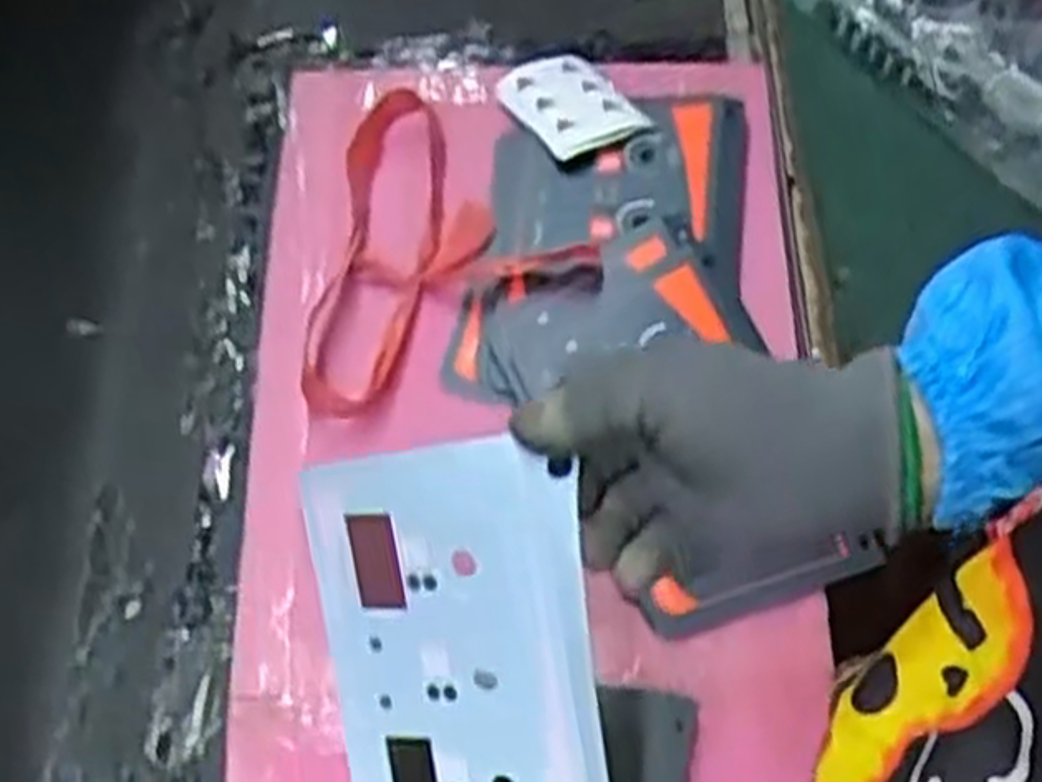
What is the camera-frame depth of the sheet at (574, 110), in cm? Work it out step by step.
Edges: (495, 87), (652, 125)
Actual size across the view ≈ 9.1 cm
Size in the image = √((652 − 495)² + (125 − 87)²) = 162 px
Focal length ≈ 1330 px
Distance = focal length × actual size ÷ size in the image = 1330 × 9.1 ÷ 162 = 74.7 cm
